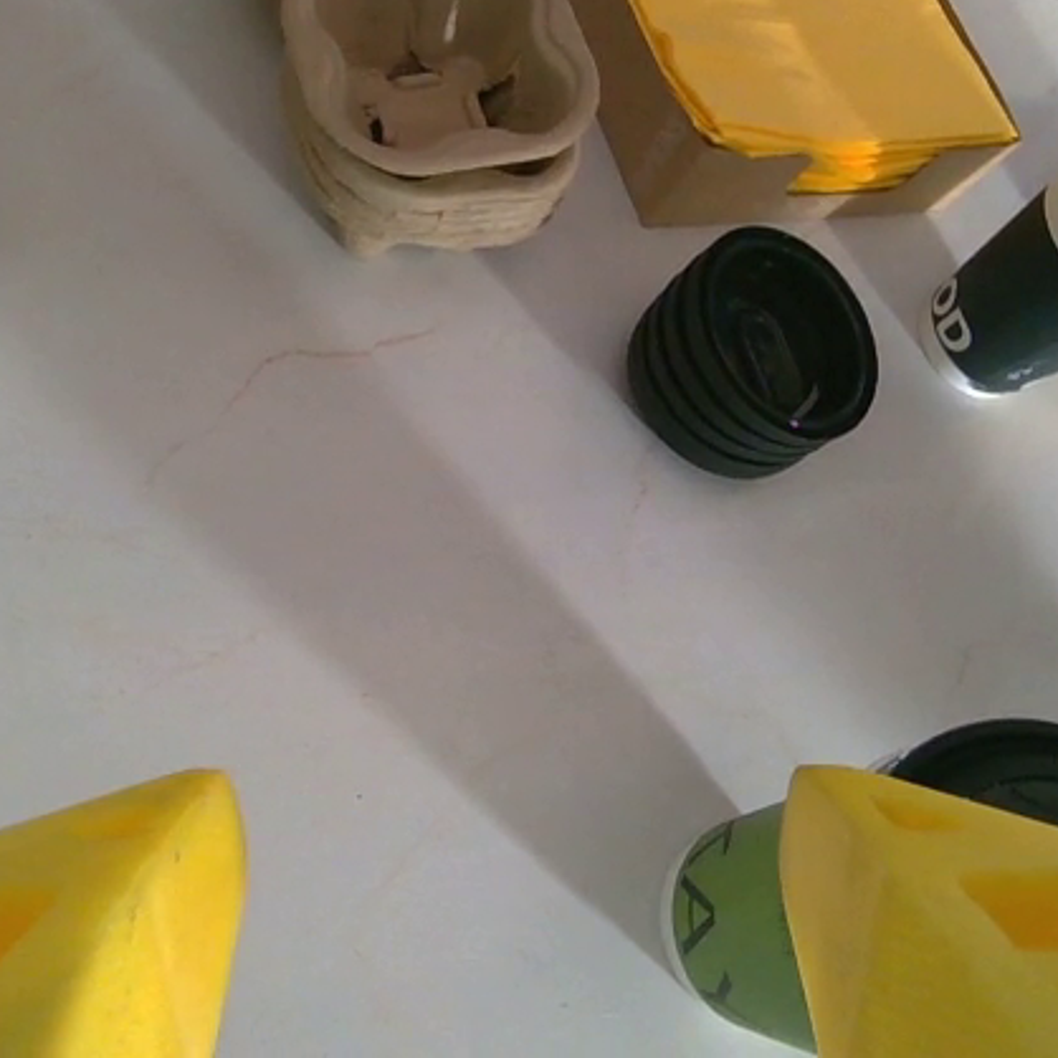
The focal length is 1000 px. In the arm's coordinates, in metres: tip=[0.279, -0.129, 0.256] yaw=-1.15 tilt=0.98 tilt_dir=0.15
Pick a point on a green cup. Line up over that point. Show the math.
Green cup: at (727, 932)
Spot straight below the gripper: (218, 919)
Error right in the picture: about 0.141 m
Error up in the picture: about -0.004 m
Picture right, in the arm's axes = (cos(yaw), sin(yaw)) = (cos(-1.15), sin(-1.15)) = (0.408, -0.913)
Picture up, in the arm's axes = (-sin(yaw), cos(yaw)) = (0.913, 0.408)
Move = error right * picture right + error up * picture up = 0.141 * (0.408, -0.913) + (-0.004) * (0.913, 0.408) = (0.054, -0.130) m
New position = tip + move = (0.279, -0.129) + (0.054, -0.130) = (0.333, -0.259) m
Distance to move = sqrt(0.054^2 + (-0.130)^2) = 0.141 m
Already lined up (within 0.02 m)? 0.141 >= 0.02, so no
